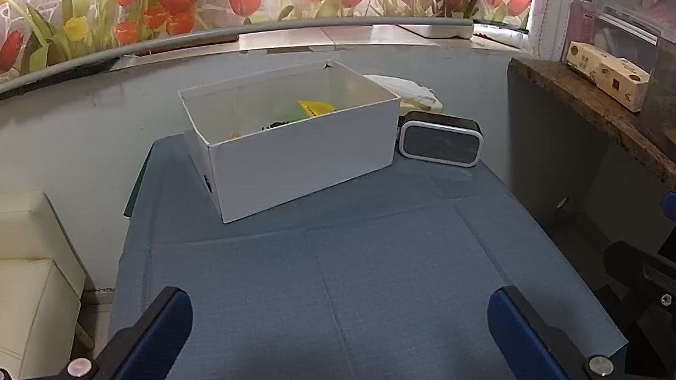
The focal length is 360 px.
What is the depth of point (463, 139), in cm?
56.2
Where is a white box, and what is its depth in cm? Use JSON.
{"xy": [250, 167], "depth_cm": 43.0}
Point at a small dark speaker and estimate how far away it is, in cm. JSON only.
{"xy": [438, 138], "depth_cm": 57.1}
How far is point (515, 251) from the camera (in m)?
0.43
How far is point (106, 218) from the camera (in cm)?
78.3
